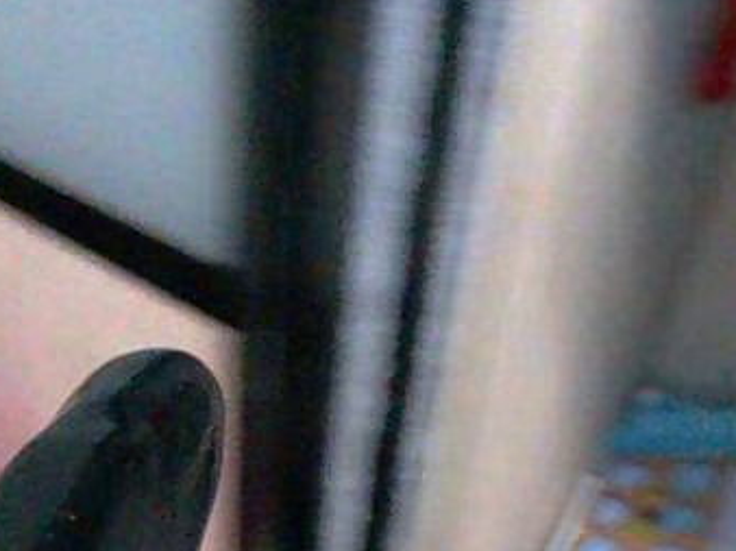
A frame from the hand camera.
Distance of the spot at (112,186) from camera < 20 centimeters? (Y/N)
N

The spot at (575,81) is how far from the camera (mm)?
410

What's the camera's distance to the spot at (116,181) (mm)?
304

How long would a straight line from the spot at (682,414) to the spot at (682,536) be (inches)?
5.5

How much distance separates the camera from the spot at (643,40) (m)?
0.457

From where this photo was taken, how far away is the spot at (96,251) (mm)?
325

